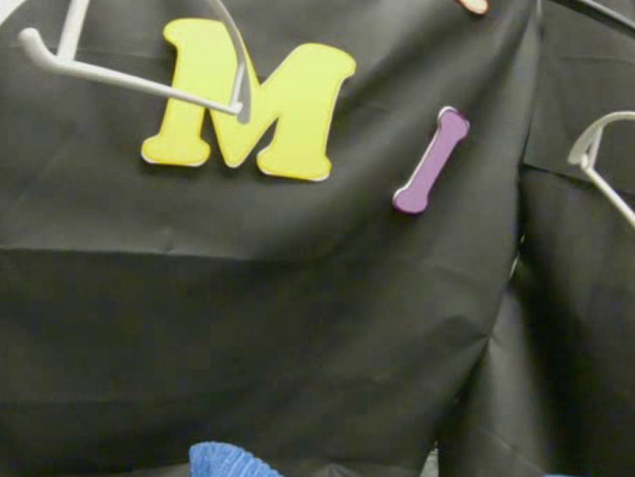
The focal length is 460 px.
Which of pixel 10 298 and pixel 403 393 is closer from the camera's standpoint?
pixel 10 298

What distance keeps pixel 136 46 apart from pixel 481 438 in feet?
3.86

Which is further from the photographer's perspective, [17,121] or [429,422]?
[429,422]

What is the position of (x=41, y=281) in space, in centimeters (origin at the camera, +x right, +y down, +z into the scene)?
(-41.4, 6.0, 57.5)

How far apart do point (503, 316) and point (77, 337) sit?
3.118 ft

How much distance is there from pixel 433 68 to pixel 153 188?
0.61 metres

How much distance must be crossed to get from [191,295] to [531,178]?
814 millimetres

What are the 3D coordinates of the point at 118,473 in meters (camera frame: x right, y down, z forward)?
(-0.383, 0.521, 0.695)

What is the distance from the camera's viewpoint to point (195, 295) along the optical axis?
0.71m

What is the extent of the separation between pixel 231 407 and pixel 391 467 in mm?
514

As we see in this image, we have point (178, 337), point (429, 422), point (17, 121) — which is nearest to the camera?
point (17, 121)

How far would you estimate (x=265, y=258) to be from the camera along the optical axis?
0.76 meters

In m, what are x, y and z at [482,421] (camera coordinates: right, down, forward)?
(0.436, 0.487, 0.974)

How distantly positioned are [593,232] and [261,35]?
76.1cm

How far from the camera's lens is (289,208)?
30.01 inches

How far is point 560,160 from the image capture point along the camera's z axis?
89.7 centimetres

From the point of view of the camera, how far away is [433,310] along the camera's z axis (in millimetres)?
972

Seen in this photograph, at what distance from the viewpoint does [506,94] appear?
94.4cm

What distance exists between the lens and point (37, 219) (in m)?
0.56

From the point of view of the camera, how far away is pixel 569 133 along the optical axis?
871mm

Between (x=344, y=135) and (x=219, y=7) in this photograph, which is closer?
(x=219, y=7)

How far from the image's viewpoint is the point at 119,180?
0.61 metres

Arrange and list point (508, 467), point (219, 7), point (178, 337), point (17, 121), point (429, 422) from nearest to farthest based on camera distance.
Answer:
point (219, 7), point (17, 121), point (178, 337), point (508, 467), point (429, 422)
